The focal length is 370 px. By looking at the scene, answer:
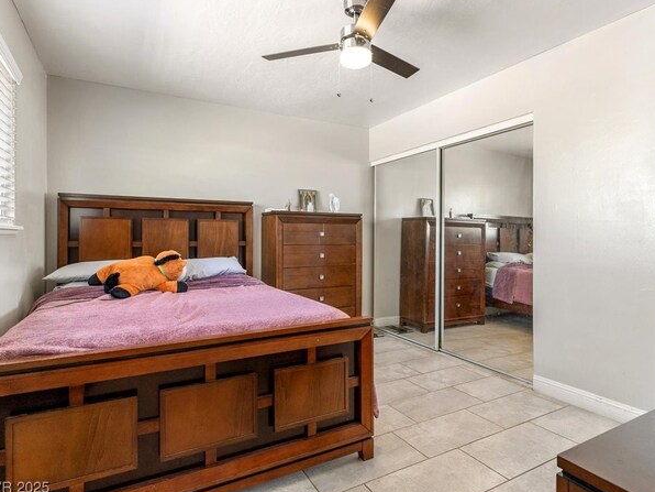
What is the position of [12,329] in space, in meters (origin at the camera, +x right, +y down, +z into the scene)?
(-1.43, 0.38, 1.69)

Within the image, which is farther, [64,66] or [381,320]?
[381,320]

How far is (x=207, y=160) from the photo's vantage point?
3803 mm

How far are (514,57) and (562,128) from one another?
0.69 meters

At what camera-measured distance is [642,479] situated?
66 centimetres

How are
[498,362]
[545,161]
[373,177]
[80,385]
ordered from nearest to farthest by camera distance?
[80,385] → [545,161] → [498,362] → [373,177]

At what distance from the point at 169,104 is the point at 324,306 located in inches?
111

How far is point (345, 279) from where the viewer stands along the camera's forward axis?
3975 millimetres

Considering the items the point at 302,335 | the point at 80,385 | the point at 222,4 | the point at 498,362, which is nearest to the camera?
the point at 80,385

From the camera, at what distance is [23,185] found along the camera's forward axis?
2.46m

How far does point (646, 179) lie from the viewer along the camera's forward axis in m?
2.14

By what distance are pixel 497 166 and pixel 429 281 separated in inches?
53.8

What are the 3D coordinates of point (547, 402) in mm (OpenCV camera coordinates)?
(1547, 1094, 2569)

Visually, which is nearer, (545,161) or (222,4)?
(222,4)

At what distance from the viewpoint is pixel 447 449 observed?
6.51 feet

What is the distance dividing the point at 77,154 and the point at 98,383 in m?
2.72

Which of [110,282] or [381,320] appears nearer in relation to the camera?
[110,282]

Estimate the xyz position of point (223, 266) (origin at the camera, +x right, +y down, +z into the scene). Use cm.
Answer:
(-93, 19, 329)

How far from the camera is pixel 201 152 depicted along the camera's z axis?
378cm

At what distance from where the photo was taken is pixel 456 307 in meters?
3.65

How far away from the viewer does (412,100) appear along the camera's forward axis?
3709 millimetres

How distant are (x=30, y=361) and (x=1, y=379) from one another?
0.08 meters

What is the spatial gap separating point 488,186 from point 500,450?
7.17ft
